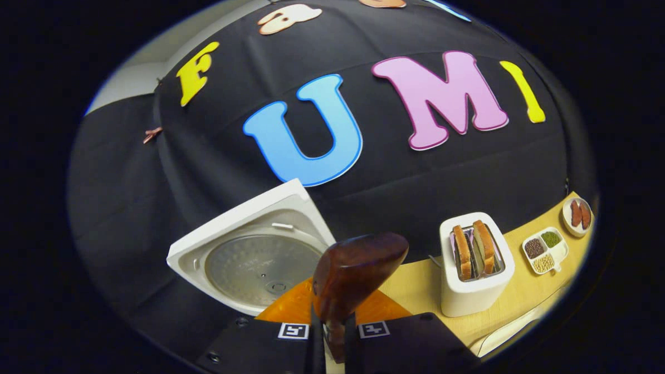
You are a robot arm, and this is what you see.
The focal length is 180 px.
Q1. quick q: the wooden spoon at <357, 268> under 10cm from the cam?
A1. yes

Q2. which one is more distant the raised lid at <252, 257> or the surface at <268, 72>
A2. surface at <268, 72>

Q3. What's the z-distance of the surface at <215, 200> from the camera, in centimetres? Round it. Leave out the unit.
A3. 51

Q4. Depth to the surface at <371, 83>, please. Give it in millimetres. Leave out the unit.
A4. 388

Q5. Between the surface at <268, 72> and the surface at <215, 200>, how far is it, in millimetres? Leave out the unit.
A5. 495

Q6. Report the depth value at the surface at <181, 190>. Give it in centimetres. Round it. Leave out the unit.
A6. 47

